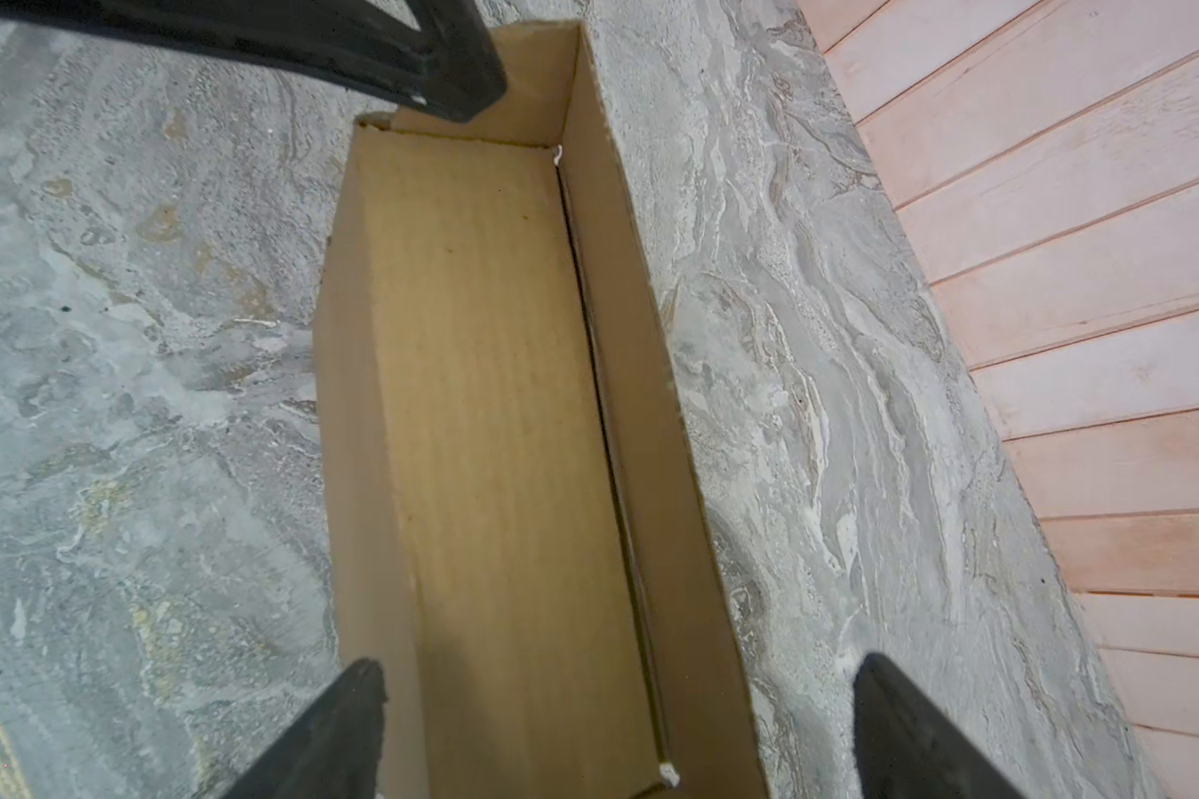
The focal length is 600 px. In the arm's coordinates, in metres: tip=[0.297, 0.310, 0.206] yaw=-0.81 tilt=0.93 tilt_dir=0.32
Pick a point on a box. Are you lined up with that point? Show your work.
Box: pixel (525, 572)
Spot straight below the gripper: (545, 668)
Offset right in the picture ≈ -0.006 m
Offset up in the picture ≈ 0.017 m
Picture right, in the arm's axes = (cos(yaw), sin(yaw)) = (cos(-0.81), sin(-0.81)) = (0.689, -0.724)
Picture up, in the arm's axes = (-sin(yaw), cos(yaw)) = (0.724, 0.689)
Move = offset right × picture right + offset up × picture up = -0.006 × (0.689, -0.724) + 0.017 × (0.724, 0.689) = (0.008, 0.016) m
Goal = tip + move = (0.297, 0.310) + (0.008, 0.016) = (0.305, 0.326) m
Length of the move = √(0.008² + 0.016²) = 0.018 m
Lined up (within 0.02 m)? 0.018 < 0.02, so yes
